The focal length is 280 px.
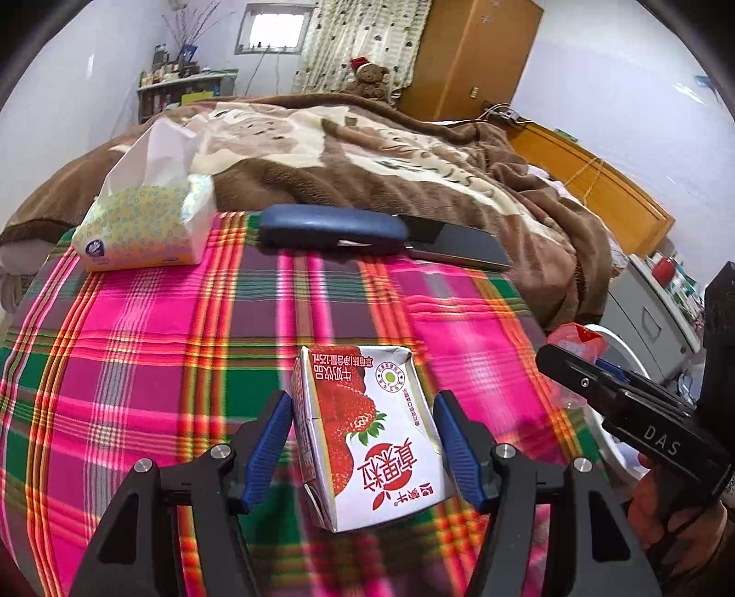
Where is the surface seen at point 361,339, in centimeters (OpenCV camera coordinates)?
(-0.2, 1.2, 20.6)

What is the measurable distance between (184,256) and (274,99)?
1330 millimetres

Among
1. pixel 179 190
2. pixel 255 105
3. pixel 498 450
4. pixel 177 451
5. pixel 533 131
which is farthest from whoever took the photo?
pixel 533 131

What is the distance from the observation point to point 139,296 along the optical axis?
0.178m

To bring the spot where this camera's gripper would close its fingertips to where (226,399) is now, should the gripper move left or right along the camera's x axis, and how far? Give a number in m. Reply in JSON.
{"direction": "left", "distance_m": 0.083}

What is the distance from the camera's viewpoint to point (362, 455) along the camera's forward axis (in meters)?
0.090

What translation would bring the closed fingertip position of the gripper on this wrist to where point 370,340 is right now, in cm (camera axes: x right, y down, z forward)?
(0.5, -2.2, 7.7)

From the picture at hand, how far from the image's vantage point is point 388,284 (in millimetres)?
250

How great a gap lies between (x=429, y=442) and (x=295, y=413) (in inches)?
2.17

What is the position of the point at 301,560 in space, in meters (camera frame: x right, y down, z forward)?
(-0.032, 0.120, 0.103)

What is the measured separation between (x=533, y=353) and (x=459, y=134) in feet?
4.704

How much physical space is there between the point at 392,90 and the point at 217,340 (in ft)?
8.354

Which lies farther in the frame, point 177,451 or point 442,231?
point 442,231

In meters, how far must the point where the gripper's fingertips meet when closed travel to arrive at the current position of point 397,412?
0.029

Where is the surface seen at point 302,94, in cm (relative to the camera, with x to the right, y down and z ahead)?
(-30.2, -110.4, 101.7)

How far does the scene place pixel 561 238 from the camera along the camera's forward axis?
672mm

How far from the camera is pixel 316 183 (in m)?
0.396

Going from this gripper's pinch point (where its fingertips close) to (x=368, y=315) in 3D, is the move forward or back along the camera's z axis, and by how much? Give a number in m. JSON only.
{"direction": "forward", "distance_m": 0.093}

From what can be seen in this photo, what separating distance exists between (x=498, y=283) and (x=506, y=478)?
0.931ft

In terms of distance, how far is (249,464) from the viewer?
71 mm

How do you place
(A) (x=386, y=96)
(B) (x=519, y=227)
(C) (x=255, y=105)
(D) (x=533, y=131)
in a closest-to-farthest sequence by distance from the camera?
(B) (x=519, y=227), (C) (x=255, y=105), (D) (x=533, y=131), (A) (x=386, y=96)

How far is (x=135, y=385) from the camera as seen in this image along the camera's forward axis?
0.136 metres

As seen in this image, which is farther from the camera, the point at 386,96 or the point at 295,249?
the point at 386,96

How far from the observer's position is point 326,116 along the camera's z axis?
38.90 inches

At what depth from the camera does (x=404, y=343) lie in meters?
0.212

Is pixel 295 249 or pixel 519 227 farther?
pixel 519 227

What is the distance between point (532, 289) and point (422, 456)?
65.2 cm
